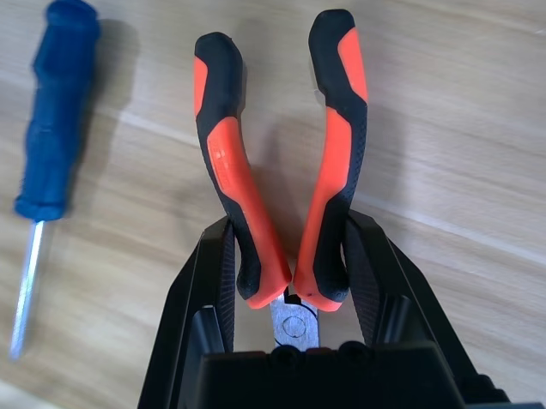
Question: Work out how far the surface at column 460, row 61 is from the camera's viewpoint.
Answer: 13.0 cm.

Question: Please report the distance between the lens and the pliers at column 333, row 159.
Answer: 11.7 cm.

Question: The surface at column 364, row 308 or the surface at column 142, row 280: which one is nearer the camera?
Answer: The surface at column 364, row 308.

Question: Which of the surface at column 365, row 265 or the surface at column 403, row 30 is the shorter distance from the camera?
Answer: The surface at column 365, row 265.

